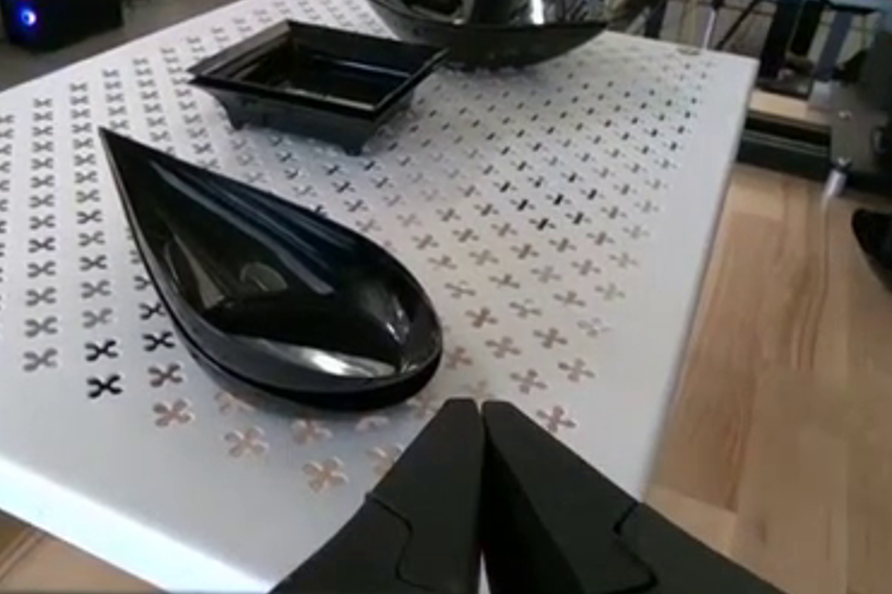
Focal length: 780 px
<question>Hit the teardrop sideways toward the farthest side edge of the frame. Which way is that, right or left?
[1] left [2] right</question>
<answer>[2] right</answer>
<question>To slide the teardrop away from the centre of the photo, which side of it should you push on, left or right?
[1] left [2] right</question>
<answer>[2] right</answer>
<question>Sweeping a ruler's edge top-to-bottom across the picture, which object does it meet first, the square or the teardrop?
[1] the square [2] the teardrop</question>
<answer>[1] the square</answer>
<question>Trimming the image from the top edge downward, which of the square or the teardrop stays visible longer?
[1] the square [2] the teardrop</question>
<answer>[2] the teardrop</answer>
